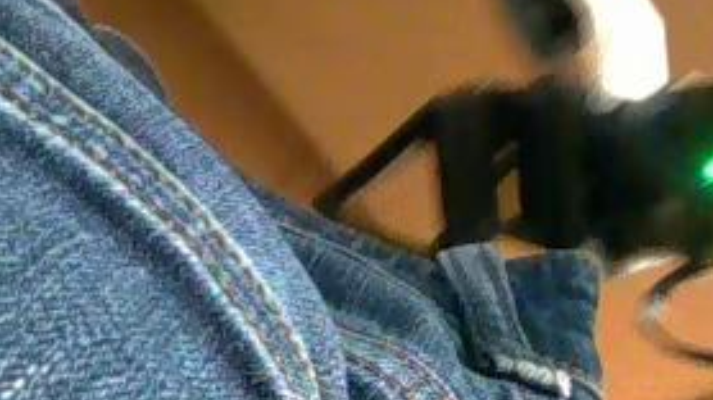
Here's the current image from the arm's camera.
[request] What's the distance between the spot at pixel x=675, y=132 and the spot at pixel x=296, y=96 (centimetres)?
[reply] 60.6 centimetres
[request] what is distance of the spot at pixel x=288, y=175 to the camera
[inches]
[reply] 31.7 inches
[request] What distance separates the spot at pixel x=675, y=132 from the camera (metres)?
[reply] 0.279 metres
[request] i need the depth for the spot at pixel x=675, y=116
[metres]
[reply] 0.282 metres
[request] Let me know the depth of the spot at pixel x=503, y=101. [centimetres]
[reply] 28.1 centimetres
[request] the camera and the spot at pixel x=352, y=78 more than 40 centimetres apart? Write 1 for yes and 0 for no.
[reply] 1
